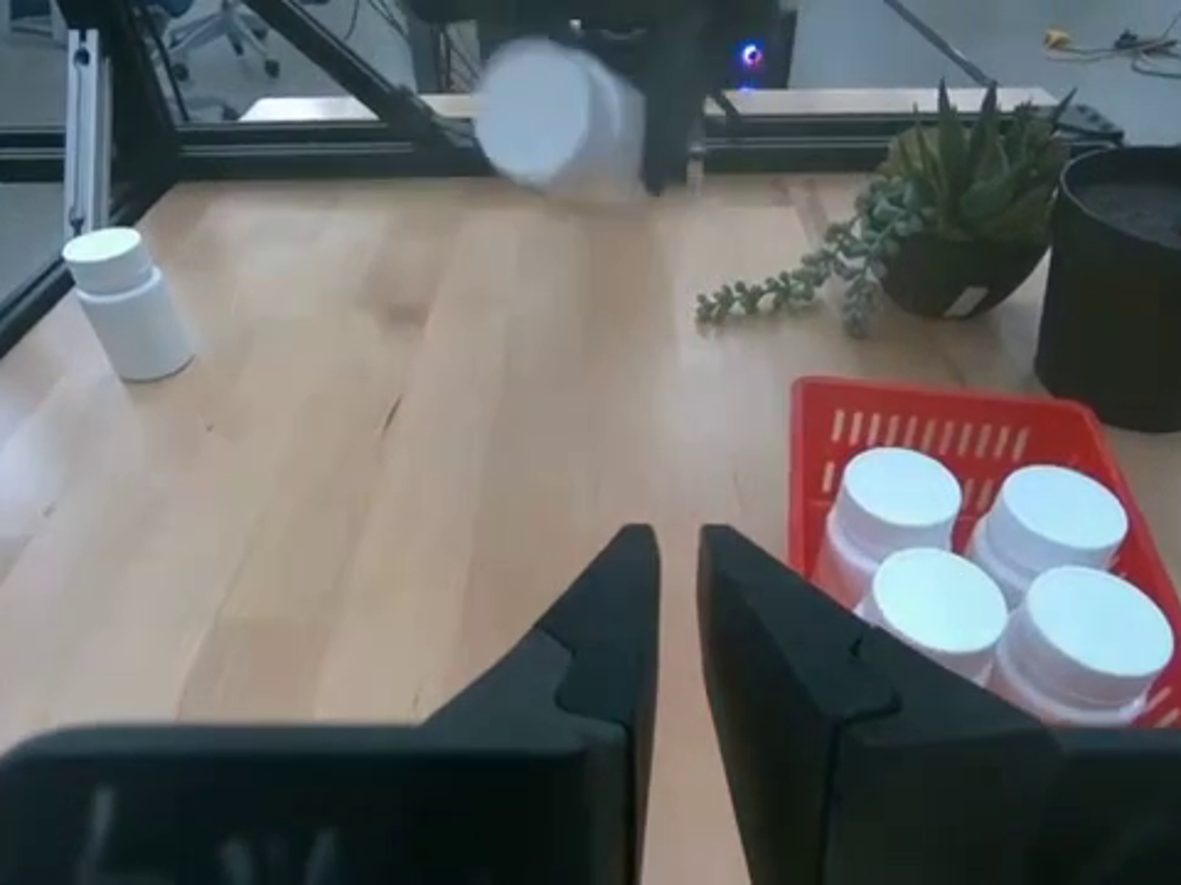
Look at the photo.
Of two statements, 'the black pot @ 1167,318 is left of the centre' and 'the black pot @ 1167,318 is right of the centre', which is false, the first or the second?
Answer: the first
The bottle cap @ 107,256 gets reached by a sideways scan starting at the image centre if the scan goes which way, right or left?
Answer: left
